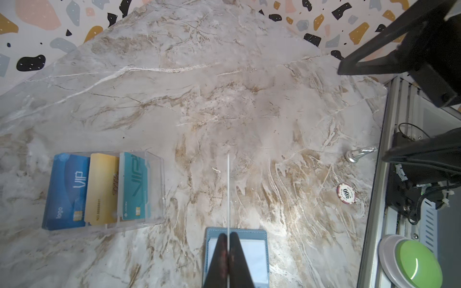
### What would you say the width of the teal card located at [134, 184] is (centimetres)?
3.9

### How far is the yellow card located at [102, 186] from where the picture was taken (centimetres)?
21.8

